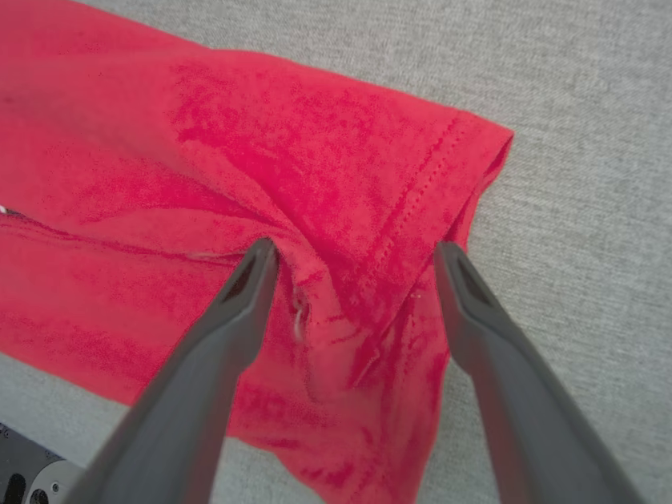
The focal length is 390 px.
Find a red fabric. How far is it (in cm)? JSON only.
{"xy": [168, 148], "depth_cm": 13.7}
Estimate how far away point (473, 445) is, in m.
0.124
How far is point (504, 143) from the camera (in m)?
0.122
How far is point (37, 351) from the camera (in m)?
0.156
